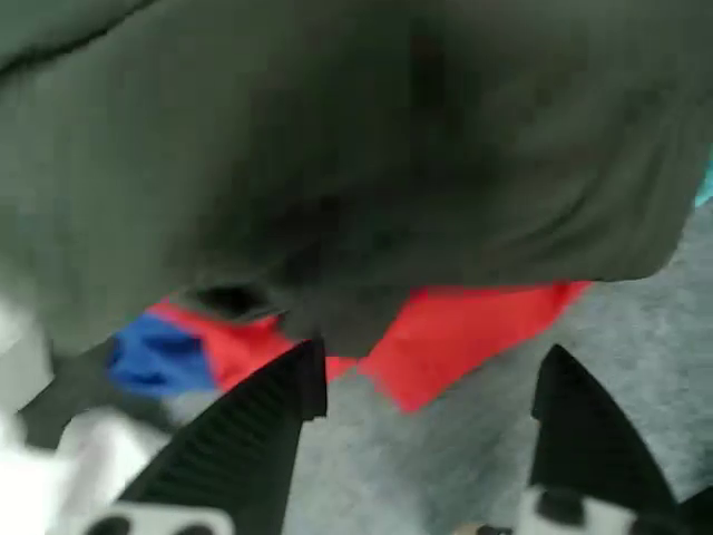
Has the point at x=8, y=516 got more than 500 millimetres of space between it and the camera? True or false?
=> False.
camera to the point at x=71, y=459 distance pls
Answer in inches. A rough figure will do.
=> About 9 inches.
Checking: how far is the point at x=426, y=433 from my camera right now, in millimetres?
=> About 242 millimetres.
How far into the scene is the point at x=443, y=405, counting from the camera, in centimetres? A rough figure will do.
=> About 24 centimetres.
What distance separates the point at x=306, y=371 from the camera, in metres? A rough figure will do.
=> About 0.12 metres.
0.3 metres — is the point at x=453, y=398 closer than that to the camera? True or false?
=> True.
